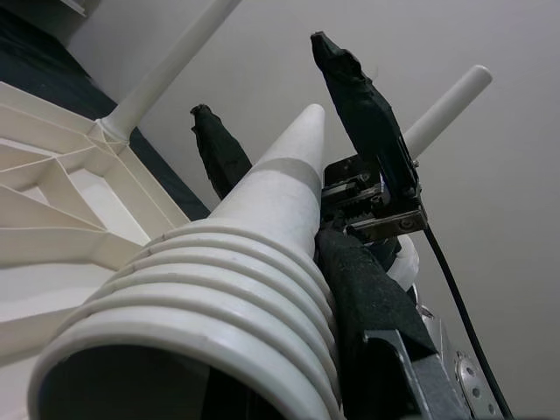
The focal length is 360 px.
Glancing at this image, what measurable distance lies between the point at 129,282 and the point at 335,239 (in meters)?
0.052

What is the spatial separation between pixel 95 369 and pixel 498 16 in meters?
0.786

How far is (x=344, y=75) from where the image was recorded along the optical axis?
0.422 ft

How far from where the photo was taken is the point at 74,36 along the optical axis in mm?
800

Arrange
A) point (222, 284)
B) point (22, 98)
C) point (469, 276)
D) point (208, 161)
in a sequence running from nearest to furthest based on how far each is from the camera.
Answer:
point (222, 284) → point (208, 161) → point (22, 98) → point (469, 276)

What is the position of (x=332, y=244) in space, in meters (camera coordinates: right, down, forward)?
(0.013, 0.009, 0.091)

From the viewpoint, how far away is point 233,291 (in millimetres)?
65

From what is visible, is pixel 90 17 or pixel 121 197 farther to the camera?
pixel 90 17

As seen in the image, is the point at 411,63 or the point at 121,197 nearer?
the point at 121,197

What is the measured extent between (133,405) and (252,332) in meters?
0.054

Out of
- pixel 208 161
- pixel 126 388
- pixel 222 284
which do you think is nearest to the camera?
pixel 222 284

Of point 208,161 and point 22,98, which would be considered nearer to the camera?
point 208,161

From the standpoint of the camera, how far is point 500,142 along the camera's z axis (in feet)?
2.054

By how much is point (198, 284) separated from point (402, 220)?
0.115 m

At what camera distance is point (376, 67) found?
2.203ft

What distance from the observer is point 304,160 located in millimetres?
147

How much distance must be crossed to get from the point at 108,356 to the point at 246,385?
0.138 ft

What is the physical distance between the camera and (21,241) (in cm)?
24.3

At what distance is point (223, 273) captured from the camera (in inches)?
2.69

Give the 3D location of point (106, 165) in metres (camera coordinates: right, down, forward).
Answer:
(-0.221, -0.054, 0.448)

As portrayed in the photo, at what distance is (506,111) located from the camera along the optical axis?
622 mm

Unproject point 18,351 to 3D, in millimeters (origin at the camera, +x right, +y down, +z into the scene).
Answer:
(-142, 78, 192)
